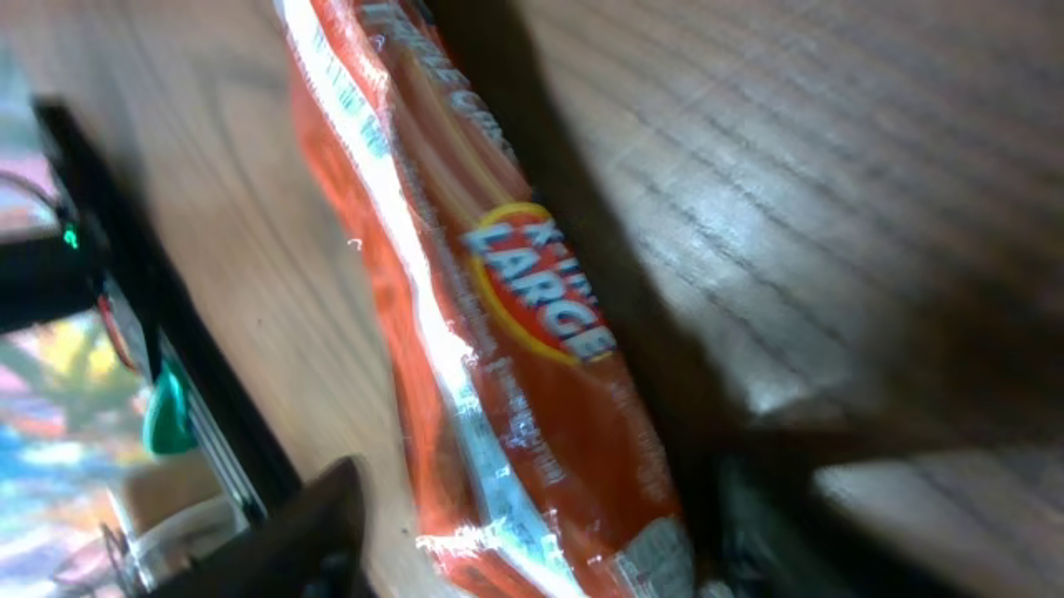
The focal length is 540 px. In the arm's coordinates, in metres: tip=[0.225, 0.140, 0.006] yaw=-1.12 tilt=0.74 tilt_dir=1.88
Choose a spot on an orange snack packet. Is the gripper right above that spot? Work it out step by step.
Orange snack packet: at (544, 495)
Going straight down, the gripper lands at: (526, 494)
Error right in the picture ≈ 0.012 m
Error up in the picture ≈ 0.011 m
Picture right, in the arm's axes = (cos(yaw), sin(yaw)) = (cos(-1.12), sin(-1.12)) = (0.436, -0.900)
Picture up, in the arm's axes = (-sin(yaw), cos(yaw)) = (0.900, 0.436)
Move = error right × picture right + error up × picture up = 0.012 × (0.436, -0.900) + 0.011 × (0.900, 0.436) = (0.015, -0.006) m
New position = tip + move = (0.225, 0.140) + (0.015, -0.006) = (0.240, 0.134) m
Distance to move = √(0.015² + (-0.006)²) = 0.016 m
Lined up (within 0.02 m)? 0.016 < 0.02, so yes
